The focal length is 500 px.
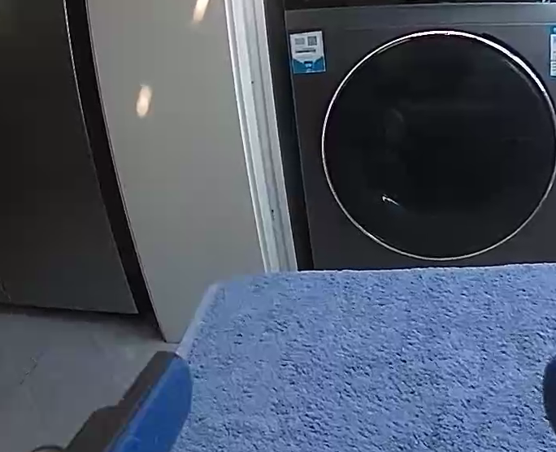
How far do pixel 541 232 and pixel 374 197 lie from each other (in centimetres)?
37.0

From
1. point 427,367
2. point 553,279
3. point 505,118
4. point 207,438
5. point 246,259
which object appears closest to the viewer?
point 207,438

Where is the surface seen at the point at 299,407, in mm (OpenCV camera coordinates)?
(13, 135, 357)

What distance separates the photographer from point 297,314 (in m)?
0.463

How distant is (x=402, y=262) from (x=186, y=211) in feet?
1.566

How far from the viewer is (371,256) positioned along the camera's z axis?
1070 millimetres

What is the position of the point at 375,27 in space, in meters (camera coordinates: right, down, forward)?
(0.171, -0.371, 0.866)

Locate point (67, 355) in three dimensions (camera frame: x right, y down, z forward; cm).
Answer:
(-59.2, 35.0, 126.2)

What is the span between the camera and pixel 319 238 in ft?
3.567

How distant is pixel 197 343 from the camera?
0.447 meters

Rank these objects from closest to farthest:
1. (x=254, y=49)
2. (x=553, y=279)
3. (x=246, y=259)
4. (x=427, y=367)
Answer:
1. (x=427, y=367)
2. (x=553, y=279)
3. (x=254, y=49)
4. (x=246, y=259)

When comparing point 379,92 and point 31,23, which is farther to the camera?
point 31,23

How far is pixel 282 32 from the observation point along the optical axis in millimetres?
943

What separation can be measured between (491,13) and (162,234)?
0.825 metres

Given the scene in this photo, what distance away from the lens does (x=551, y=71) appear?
817 mm

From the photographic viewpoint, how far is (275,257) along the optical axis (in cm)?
111.8

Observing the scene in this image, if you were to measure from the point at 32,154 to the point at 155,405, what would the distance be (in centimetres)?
124.6

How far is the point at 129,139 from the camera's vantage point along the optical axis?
3.350 ft

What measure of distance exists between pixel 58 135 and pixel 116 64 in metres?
0.281

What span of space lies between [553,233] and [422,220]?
0.964 feet

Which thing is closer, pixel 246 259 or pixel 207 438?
pixel 207 438

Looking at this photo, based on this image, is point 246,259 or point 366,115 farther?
point 246,259

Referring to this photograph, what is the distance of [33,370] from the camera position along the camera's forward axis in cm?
121.5
